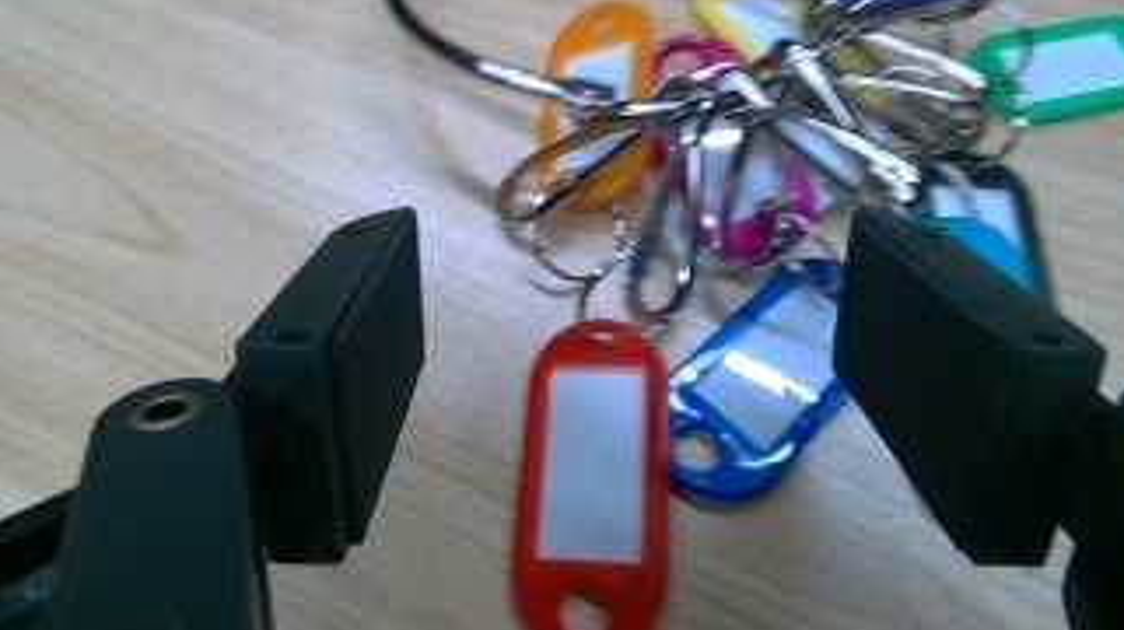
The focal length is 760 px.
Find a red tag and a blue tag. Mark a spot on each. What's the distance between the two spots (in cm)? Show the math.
Red tag: pixel (590, 477), depth ≈ 11.0 cm
Blue tag: pixel (758, 386), depth ≈ 11.8 cm
Gap across the image ≈ 2.9 cm
Depth gap = 11.8 − 11.0 = 0.8 cm
Total distance = √(gap across the image² + depth gap²) = √(2.9² + 0.8²) = 3.0 cm
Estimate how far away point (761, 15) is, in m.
0.159
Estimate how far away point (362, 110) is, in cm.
14.9
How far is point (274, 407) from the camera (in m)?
0.067
